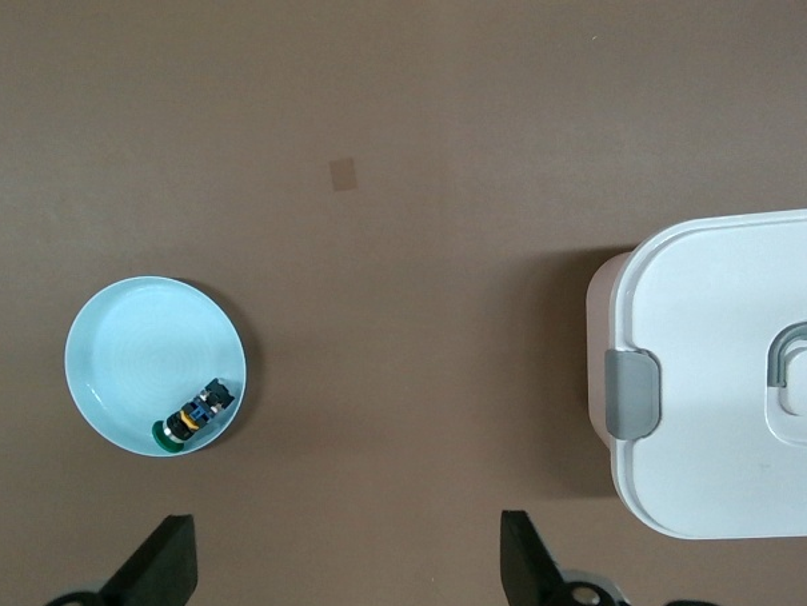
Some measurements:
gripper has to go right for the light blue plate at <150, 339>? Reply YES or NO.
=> NO.
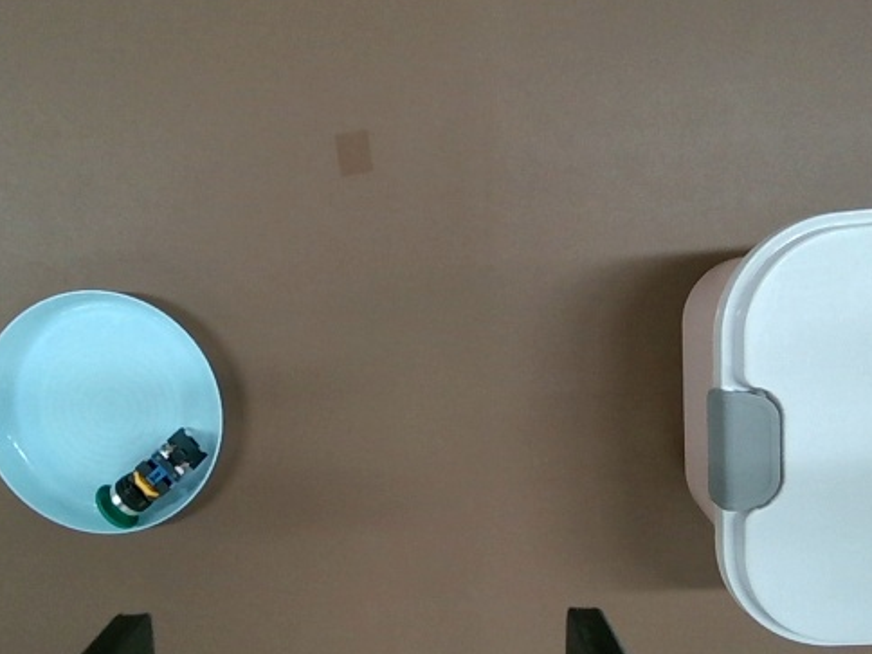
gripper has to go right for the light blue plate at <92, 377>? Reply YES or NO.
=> NO.
